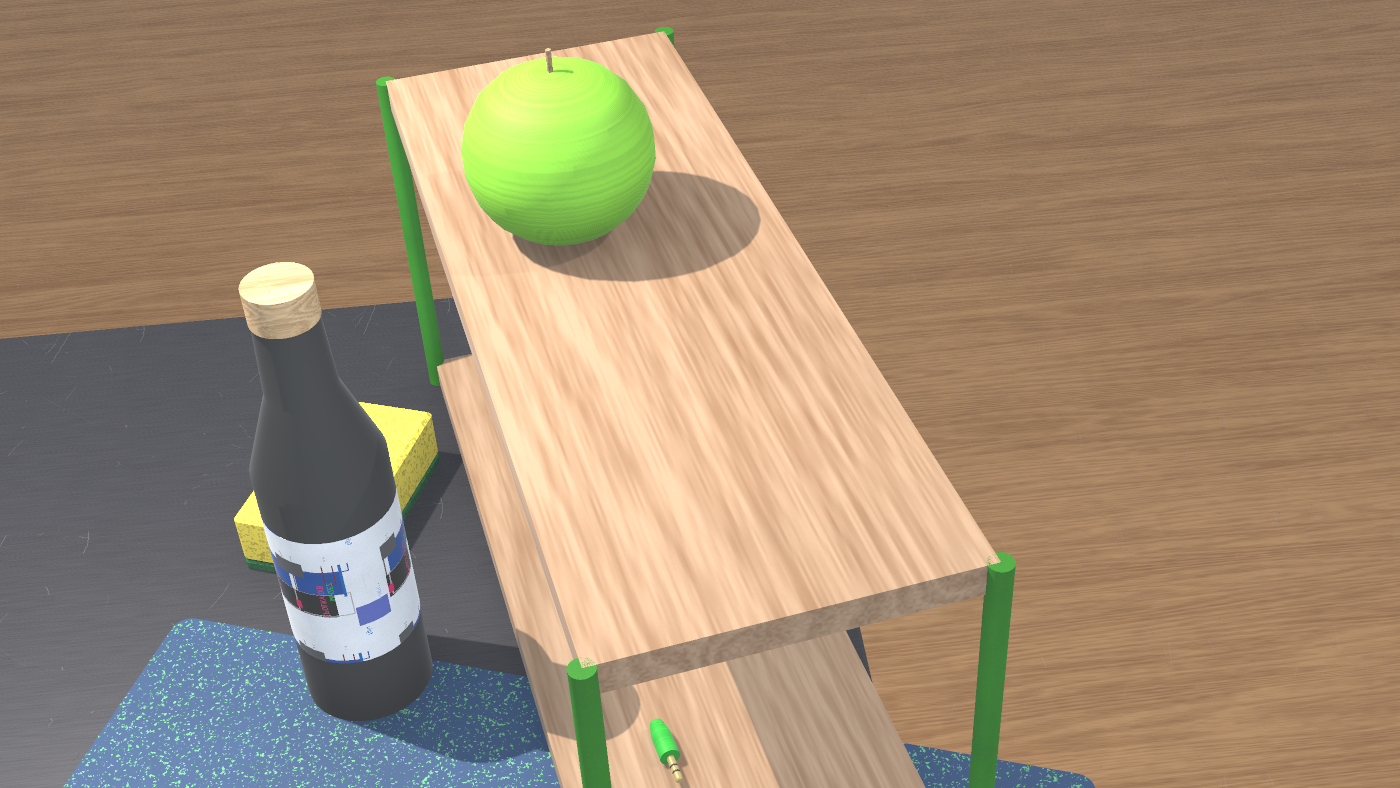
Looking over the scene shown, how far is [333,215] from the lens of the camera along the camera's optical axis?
9.470ft

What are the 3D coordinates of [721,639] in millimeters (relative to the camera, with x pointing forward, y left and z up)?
(582, -7, -83)

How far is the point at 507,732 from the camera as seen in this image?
807 millimetres

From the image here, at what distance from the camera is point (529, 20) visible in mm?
3417

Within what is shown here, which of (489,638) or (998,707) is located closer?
(998,707)

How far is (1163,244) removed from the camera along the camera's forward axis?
8.889 ft

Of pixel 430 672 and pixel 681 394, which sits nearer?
pixel 681 394

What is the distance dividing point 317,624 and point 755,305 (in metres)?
0.246

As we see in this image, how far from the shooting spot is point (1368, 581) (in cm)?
212.2

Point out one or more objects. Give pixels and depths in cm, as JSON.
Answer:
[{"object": "bottle", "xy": [330, 511], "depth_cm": 73.5}]

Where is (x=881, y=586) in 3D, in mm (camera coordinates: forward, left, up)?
(594, -62, -66)

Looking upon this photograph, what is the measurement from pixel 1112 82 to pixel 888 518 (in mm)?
2657

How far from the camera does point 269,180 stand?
2.984 metres

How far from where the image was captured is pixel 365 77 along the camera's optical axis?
128.41 inches

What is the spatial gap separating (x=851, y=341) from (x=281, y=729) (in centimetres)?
33.4

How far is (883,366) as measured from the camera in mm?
2500

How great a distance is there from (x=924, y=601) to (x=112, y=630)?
464mm

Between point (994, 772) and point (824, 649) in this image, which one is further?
point (824, 649)
